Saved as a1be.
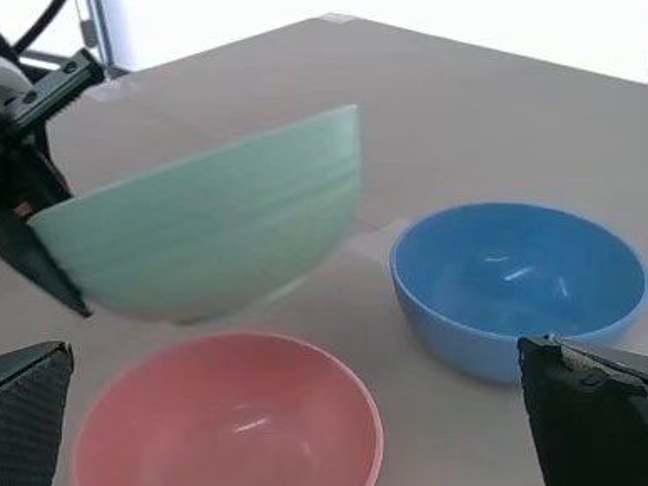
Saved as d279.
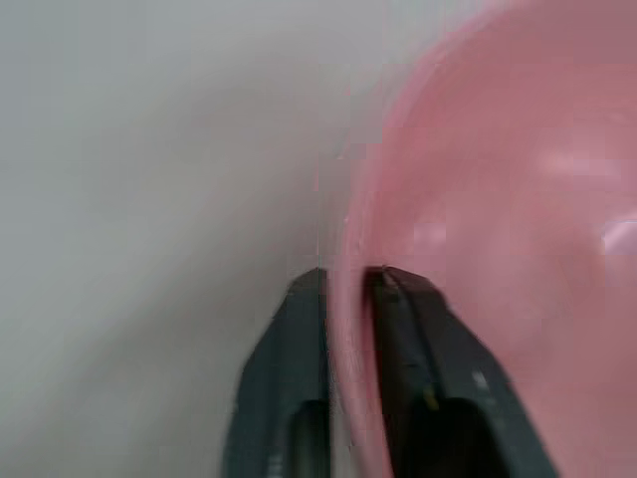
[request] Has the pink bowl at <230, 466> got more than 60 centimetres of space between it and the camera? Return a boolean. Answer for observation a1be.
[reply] False
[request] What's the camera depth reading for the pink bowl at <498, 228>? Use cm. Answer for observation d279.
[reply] 11.6
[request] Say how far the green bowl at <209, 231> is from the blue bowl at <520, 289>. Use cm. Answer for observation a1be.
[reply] 24.7
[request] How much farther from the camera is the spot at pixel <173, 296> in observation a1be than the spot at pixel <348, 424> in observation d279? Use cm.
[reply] 17.3
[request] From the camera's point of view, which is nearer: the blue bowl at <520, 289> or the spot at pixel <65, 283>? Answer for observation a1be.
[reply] spot at pixel <65, 283>
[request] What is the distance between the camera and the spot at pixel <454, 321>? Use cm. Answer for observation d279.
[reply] 7.0
